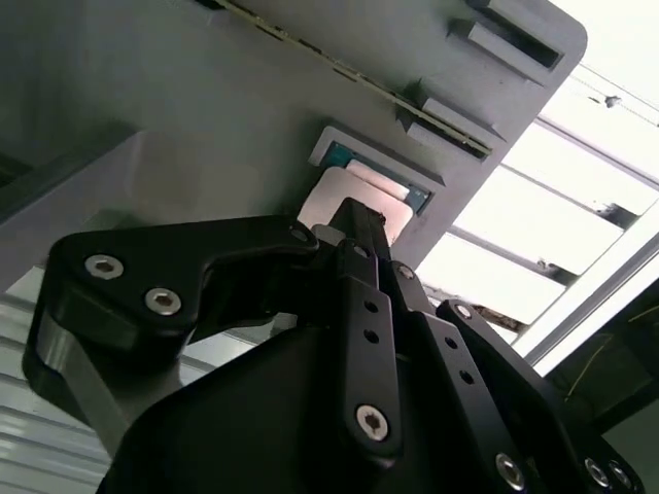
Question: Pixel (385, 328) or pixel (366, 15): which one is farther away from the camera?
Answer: pixel (366, 15)

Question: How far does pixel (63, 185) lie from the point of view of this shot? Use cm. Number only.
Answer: 13.0

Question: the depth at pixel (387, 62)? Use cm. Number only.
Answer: 15.6

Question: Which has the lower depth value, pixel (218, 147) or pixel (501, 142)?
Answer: pixel (501, 142)

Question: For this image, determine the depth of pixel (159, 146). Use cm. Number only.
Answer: 17.9

